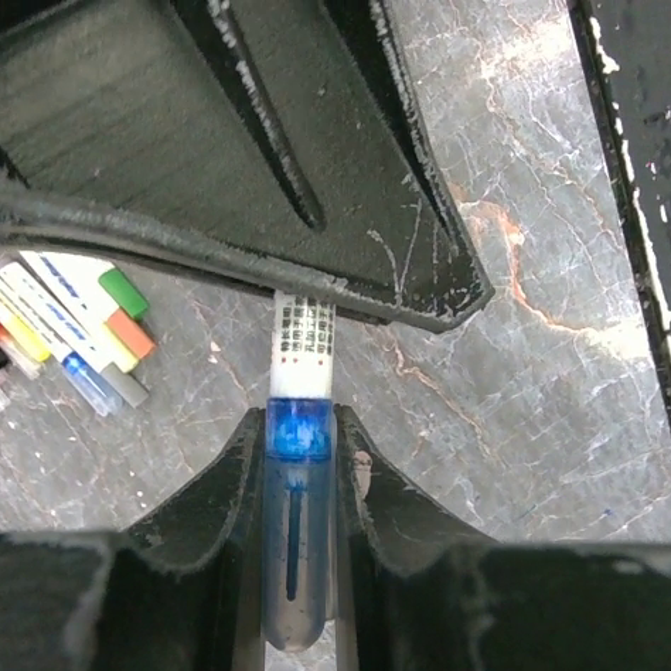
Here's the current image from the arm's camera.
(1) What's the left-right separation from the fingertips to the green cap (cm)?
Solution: Estimate: 10.6 centimeters left.
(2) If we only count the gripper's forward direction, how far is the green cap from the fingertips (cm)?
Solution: 16.2 centimeters ahead.
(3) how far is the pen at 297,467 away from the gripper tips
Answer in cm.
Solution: Something like 4.4 centimeters.
